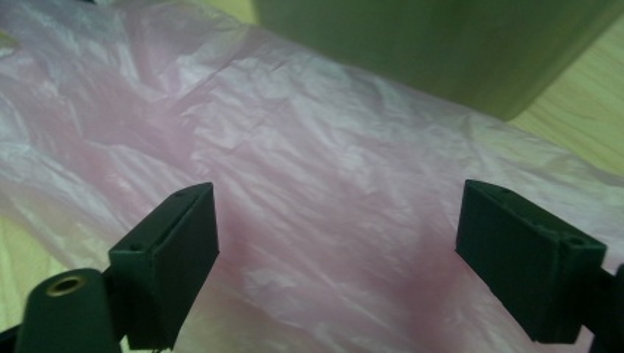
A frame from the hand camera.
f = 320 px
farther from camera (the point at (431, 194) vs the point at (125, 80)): The point at (125, 80).
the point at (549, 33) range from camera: 100mm.
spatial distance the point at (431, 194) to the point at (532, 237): 57mm.
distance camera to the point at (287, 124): 141mm.
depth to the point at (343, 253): 111mm.
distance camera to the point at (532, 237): 67mm.
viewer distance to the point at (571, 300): 62mm.
